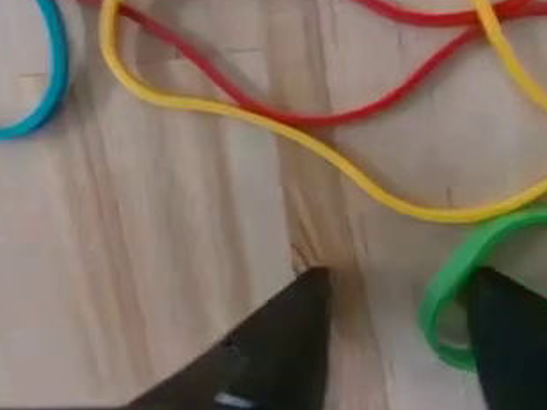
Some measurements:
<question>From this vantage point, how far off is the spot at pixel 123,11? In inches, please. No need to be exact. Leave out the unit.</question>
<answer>4</answer>
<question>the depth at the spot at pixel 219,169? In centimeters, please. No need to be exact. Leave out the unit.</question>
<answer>10</answer>
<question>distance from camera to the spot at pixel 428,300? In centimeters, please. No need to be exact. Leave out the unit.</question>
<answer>10</answer>
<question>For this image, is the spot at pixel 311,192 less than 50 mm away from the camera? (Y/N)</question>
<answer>N.</answer>
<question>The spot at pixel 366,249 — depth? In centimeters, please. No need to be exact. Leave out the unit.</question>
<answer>10</answer>
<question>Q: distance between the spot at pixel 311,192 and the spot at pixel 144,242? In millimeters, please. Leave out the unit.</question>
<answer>30</answer>
